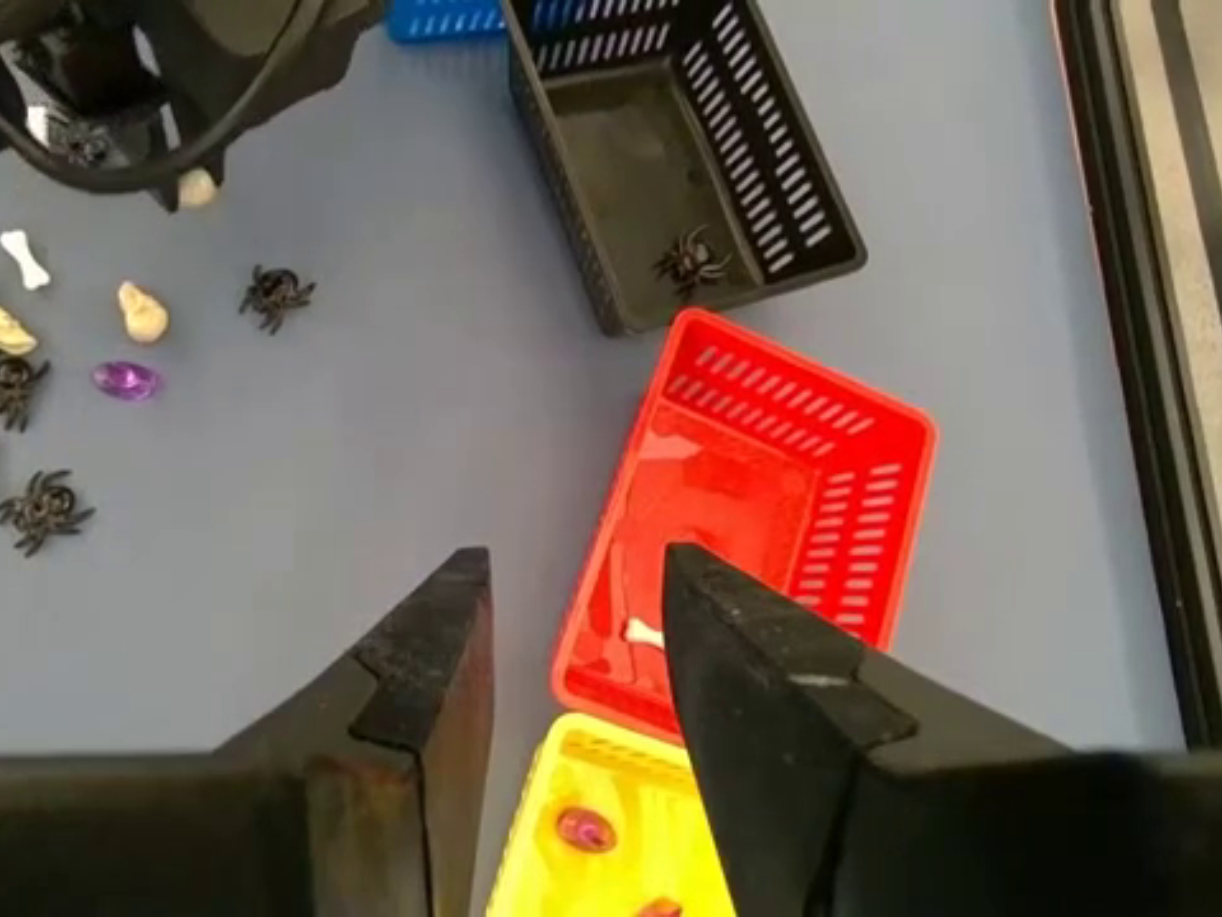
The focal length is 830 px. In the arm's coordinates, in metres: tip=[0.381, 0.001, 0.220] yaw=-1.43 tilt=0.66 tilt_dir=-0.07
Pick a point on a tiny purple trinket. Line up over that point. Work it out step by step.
Tiny purple trinket: at (126, 380)
Spot straight below the gripper: (427, 661)
Gap right in the picture ≈ -0.120 m
Gap up in the picture ≈ 0.105 m
Picture right, in the arm's axes = (cos(yaw), sin(yaw)) = (cos(-1.43), sin(-1.43)) = (0.140, -0.990)
Picture up, in the arm's axes = (-sin(yaw), cos(yaw)) = (0.990, 0.140)
Move = gap right × picture right + gap up × picture up = -0.120 × (0.140, -0.990) + 0.105 × (0.990, 0.140) = (0.087, 0.133) m
New position = tip + move = (0.381, 0.001) + (0.087, 0.133) = (0.468, 0.134) m
Length of the move = √(0.087² + 0.133²) = 0.159 m
Lined up before moving (within 0.02 m)? 0.159 ≥ 0.02, so no
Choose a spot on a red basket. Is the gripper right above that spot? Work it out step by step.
Red basket: at (777, 462)
Spot straight below the gripper: (427, 661)
Gap right in the picture ≈ 0.153 m
Gap up in the picture ≈ 0.086 m
Picture right, in the arm's axes = (cos(yaw), sin(yaw)) = (cos(-1.43), sin(-1.43)) = (0.140, -0.990)
Picture up, in the arm's axes = (-sin(yaw), cos(yaw)) = (0.990, 0.140)
Move = gap right × picture right + gap up × picture up = 0.153 × (0.140, -0.990) + 0.086 × (0.990, 0.140) = (0.107, -0.139) m
New position = tip + move = (0.381, 0.001) + (0.107, -0.139) = (0.488, -0.138) m
Length of the move = √(0.107² + (-0.139)²) = 0.175 m
Lined up (within 0.02 m)? 0.175 ≥ 0.02, so no
